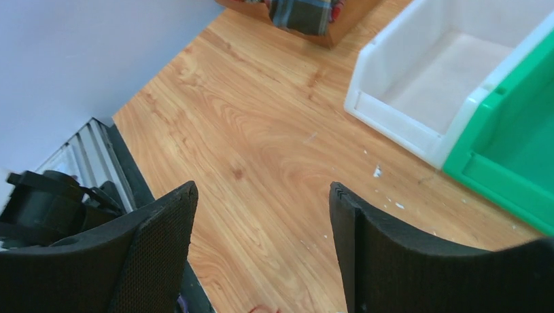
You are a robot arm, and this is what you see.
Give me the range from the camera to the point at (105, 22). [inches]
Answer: 21.0 in.
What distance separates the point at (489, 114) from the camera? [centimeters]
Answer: 21.6 cm.
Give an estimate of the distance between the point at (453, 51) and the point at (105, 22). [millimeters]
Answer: 575 mm.
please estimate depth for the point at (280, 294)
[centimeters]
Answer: 29.2 cm.
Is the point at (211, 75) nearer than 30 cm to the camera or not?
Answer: No.
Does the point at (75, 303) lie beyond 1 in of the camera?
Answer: Yes.
